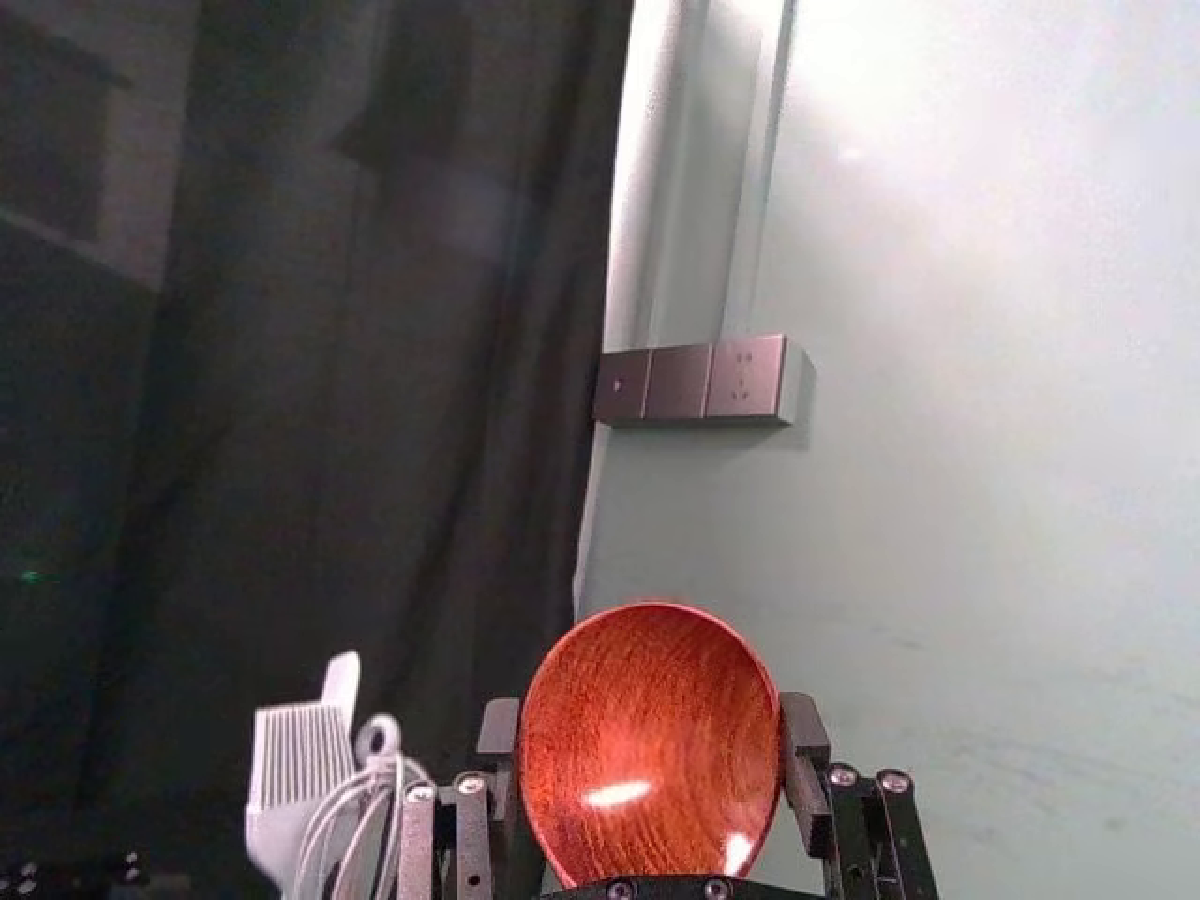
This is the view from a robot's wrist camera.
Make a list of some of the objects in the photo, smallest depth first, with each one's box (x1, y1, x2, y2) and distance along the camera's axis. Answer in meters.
1. white plastic brush: [246, 652, 360, 892]; 0.248 m
2. wall socket panel: [592, 334, 804, 426]; 0.753 m
3. black curtain: [69, 0, 632, 868]; 0.809 m

